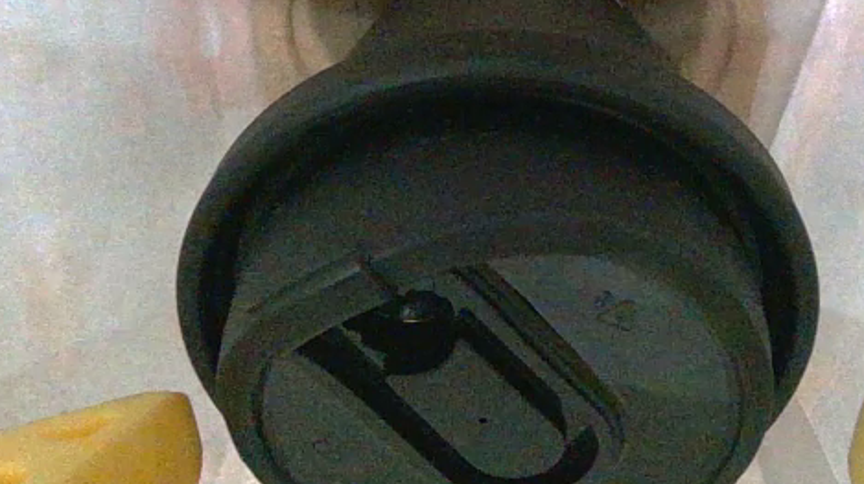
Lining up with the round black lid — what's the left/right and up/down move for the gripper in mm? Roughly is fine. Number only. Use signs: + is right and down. [-9, -30]
